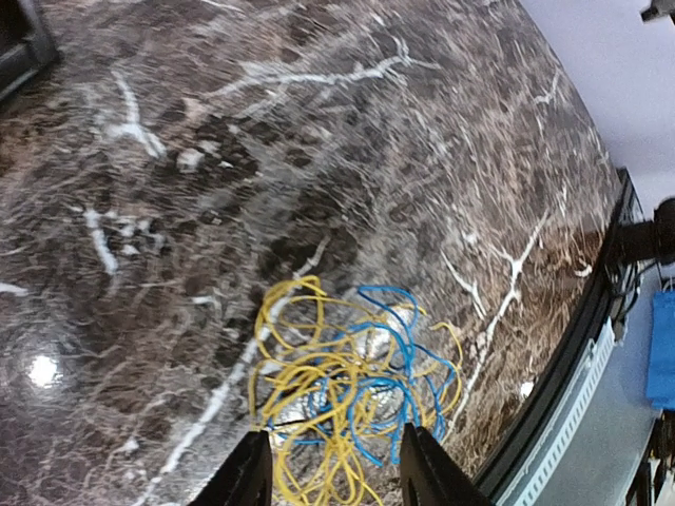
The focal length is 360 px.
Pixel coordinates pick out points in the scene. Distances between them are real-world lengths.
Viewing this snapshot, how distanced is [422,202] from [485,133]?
0.127 meters

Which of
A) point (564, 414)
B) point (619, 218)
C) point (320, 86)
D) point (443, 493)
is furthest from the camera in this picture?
point (619, 218)

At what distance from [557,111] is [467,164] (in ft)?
0.860

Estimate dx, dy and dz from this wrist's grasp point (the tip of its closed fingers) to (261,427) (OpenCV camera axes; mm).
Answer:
(-42, 48, 101)

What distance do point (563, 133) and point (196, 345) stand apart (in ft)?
1.664

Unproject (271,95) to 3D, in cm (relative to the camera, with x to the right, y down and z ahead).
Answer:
(-3.9, -10.8, 22.8)

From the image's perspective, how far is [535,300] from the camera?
319 mm

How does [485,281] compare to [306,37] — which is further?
[485,281]

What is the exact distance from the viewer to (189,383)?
0.181 meters

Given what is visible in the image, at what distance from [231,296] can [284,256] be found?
0.131ft

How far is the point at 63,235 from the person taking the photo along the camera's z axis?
6.35 inches

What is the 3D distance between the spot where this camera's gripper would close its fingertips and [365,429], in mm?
145

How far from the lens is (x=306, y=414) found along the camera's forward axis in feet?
0.678

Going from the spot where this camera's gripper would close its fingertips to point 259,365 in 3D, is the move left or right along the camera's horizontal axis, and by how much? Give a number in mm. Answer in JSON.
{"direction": "left", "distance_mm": 42}

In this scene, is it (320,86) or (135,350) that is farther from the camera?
(320,86)

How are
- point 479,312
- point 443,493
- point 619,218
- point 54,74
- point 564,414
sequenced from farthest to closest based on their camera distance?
point 619,218 > point 564,414 > point 479,312 > point 54,74 > point 443,493

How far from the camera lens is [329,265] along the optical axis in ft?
0.748

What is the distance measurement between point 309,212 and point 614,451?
0.605 meters

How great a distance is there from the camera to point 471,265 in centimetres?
28.4

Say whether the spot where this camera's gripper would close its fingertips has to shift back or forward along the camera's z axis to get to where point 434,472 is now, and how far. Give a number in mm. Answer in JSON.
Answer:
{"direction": "back", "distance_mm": 25}

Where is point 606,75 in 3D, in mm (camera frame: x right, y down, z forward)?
(509, -327, 468)

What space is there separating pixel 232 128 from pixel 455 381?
9.60 inches

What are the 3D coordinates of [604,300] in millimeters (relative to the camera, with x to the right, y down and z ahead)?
(386, 65, 402)

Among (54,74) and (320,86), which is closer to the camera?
(54,74)

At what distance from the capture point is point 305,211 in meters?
0.226

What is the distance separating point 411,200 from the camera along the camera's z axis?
0.265 metres

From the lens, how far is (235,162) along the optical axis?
21.1 cm
